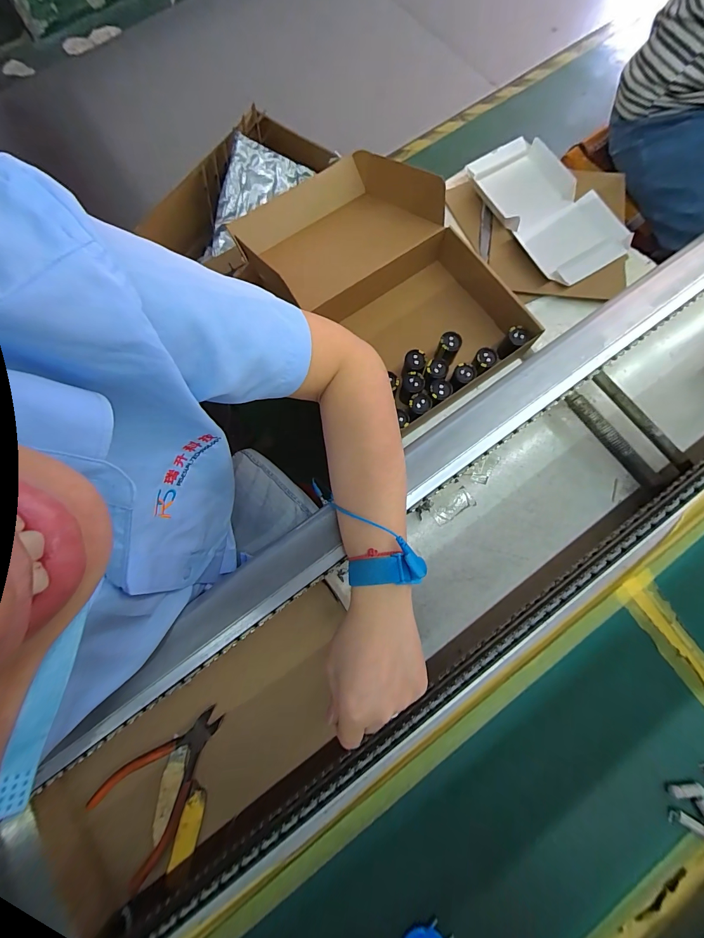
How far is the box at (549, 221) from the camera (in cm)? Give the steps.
Edge pixels: (497, 147), (599, 270)
True size parallel to the image plane: about 28.8 cm
Size in pixels = sqrt((599 - 497)^2 + (270 - 147)^2) = 160 px
Focal length: about 360 px
Distance from the camera = focal length * true size / size in pixels = 360 * 28.8 / 160 = 64.8 cm
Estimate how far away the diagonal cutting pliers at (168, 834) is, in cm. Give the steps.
Edge pixels: (213, 706), (130, 896)
True size parallel to the image plane: about 21.1 cm
Size in pixels = sqrt((213 - 130)^2 + (896 - 706)^2) = 207 px
Distance from the camera = focal length * true size / size in pixels = 360 * 21.1 / 207 = 36.7 cm
